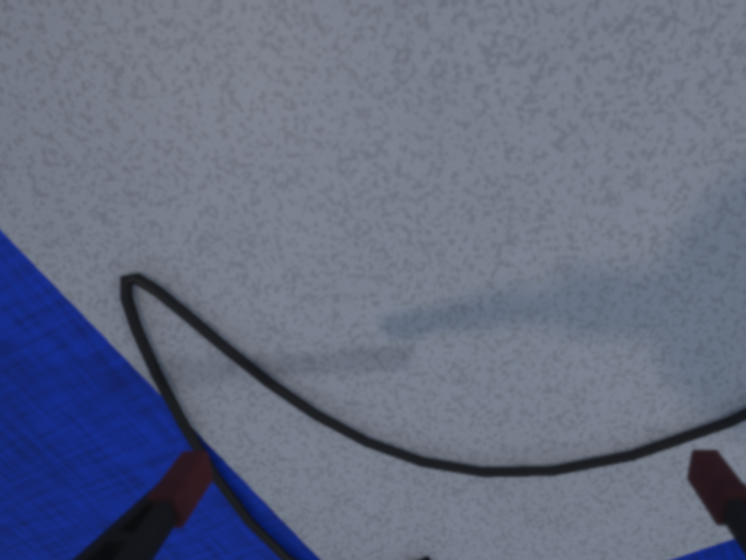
Input: From the wrist cam's point of view, where is pixel (x=525, y=131) relative to the gripper's aim, horizontally and vertically? Report lengths in centimetres.
Output: Right 2.1cm, then up 6.6cm
Input: Tell the distance of the fingers tips to pixel (x=181, y=127). Report lengths in centimetres.
Output: 12.1cm
Input: Tell me whether the jaws would still fall short of pixel (x=525, y=131) once pushed 9.8cm along their axis. Write 1 for yes and 0 for no.
Output: 0
